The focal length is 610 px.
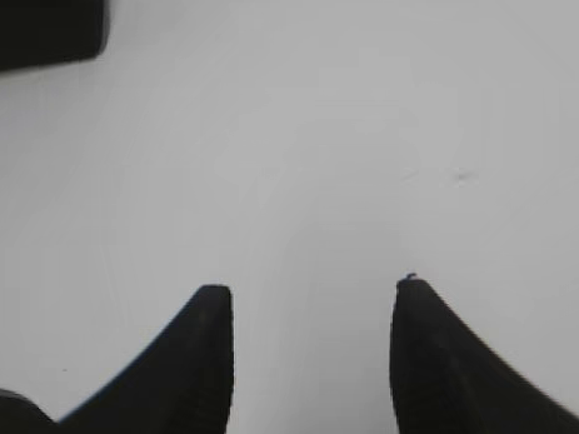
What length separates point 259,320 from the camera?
0.333 meters

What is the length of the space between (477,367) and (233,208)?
11.41 inches

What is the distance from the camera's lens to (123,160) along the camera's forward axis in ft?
1.271

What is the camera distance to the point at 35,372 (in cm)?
32.2

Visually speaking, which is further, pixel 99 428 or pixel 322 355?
pixel 322 355

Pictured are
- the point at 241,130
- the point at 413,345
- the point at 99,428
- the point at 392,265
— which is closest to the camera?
the point at 99,428

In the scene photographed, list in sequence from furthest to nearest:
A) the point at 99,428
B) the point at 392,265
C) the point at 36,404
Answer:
the point at 392,265 > the point at 36,404 > the point at 99,428

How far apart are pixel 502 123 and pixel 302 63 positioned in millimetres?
142

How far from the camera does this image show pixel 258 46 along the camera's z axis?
435mm

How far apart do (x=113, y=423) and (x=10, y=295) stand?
298mm

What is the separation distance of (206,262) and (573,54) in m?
0.297

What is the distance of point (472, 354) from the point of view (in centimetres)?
9.0

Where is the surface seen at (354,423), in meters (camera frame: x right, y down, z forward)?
(0.032, 0.102, 0.306)

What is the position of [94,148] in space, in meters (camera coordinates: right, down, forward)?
(-0.122, -0.043, 0.392)

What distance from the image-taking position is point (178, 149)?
0.391m

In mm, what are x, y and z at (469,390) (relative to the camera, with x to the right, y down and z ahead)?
(24, 23, 81)

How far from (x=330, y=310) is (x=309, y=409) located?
0.175 feet

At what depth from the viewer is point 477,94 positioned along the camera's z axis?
1.350ft

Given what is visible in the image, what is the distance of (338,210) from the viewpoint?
0.367 metres

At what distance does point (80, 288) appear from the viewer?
1.129 feet

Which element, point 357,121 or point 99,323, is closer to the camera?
point 99,323

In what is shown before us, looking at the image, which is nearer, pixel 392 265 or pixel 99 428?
pixel 99 428

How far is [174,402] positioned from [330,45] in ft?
1.270
